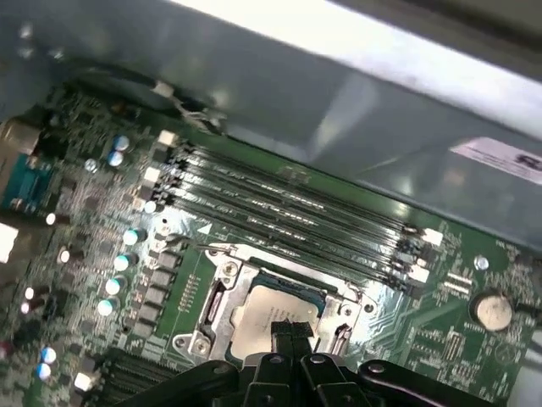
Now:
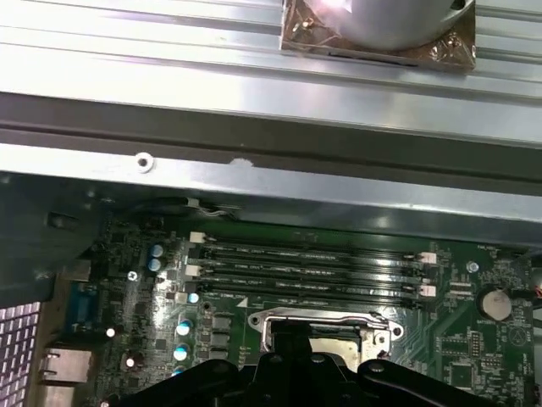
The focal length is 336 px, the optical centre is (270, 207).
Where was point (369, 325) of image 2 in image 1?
[339, 292]
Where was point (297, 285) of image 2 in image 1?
[271, 226]
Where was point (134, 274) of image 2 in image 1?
[92, 164]
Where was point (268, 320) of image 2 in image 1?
[228, 256]
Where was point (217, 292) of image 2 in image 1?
[178, 208]
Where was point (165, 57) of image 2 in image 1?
out of view
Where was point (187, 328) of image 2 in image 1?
[135, 238]
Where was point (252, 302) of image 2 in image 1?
[216, 231]
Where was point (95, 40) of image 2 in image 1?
out of view
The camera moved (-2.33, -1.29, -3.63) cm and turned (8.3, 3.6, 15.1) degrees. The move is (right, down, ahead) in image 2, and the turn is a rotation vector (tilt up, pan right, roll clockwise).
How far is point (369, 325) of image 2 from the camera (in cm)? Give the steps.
Match in image 1: (339, 292)
Lens distortion: small
With the camera's turn undone = (339, 292) rotated by (-8.3, -3.6, -15.1) degrees = (347, 325)
Disparity in x = 347 − 369 = -22 px
Pixels from centre = 347 − 270 = 77 px
Depth = (focal length × move right − pixels from centre × move ahead) ÷ disparity = (336 × (-2.33) − 77 × (-3.63)) ÷ (-22) = (-782.88 − (-279.51)) ÷ (-22) = -503.37 ÷ (-22) = 22.9 cm
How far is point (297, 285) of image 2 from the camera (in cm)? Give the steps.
Match in image 1: (271, 226)
Lens distortion: small
With the camera's turn undone = (271, 226) rotated by (-8.3, -3.6, -15.1) degrees = (261, 277)
Disparity in x = 261 − 297 = -36 px
Pixels from centre = 261 − 270 = -9 px
Depth = (focal length × move right − pixels from centre × move ahead) ÷ disparity = (336 × (-2.33) − (-9) × (-3.63)) ÷ (-36) = (-782.88 − 32.67) ÷ (-36) = -815.55 ÷ (-36) = 22.7 cm
